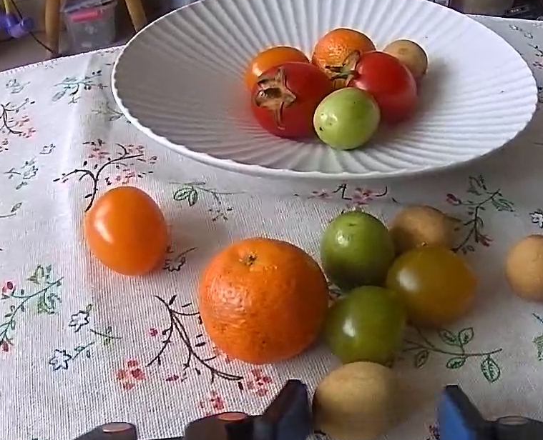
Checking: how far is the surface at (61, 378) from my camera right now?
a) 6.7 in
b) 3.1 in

a

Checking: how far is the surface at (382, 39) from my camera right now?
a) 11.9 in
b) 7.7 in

a

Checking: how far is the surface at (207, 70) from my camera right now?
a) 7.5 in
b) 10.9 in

b

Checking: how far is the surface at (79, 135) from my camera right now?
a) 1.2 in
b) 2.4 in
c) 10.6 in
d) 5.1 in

c

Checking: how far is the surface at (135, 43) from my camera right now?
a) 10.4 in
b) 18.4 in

a

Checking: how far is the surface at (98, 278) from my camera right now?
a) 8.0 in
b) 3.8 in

a

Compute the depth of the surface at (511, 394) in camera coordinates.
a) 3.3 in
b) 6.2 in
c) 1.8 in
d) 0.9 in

b

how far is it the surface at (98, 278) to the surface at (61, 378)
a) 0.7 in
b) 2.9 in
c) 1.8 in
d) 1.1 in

c

